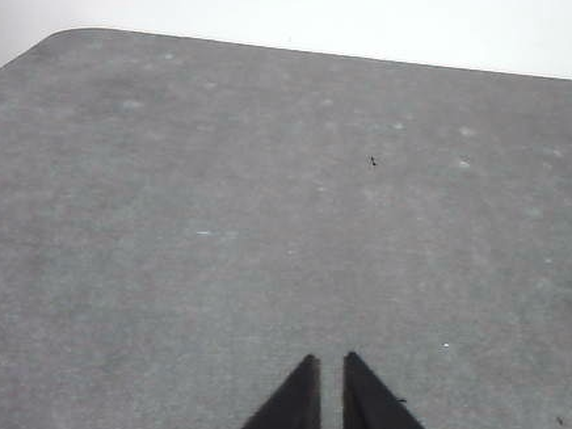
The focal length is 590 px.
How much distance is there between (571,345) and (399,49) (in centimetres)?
48.4

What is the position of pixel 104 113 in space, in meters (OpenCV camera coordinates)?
(-0.151, -0.085, 0.517)

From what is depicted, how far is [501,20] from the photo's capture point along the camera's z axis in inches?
26.87

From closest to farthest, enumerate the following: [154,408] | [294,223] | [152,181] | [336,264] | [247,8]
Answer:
[154,408] < [336,264] < [294,223] < [152,181] < [247,8]

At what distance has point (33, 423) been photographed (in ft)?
0.813

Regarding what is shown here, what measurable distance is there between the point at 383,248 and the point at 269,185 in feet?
0.339

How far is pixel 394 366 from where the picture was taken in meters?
0.285

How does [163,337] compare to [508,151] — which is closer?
[163,337]

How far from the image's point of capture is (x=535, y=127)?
57.1cm

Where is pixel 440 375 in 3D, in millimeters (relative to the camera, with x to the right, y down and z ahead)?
(74, 78, 282)

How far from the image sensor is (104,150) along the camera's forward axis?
1.506 ft

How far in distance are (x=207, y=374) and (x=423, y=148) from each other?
30.8cm

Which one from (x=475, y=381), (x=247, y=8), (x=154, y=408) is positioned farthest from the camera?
(x=247, y=8)

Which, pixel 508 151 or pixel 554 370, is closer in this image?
pixel 554 370

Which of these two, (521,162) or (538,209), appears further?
(521,162)

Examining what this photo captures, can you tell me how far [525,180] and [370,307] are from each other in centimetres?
22.3

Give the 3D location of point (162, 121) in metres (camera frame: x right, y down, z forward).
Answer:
(-0.103, -0.078, 0.513)

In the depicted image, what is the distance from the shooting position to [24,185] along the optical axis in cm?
40.6

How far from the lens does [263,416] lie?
0.312 feet

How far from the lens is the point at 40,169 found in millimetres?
425

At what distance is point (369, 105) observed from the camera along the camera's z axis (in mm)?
584

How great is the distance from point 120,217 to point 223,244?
7.0cm

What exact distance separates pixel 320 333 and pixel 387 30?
1.618ft
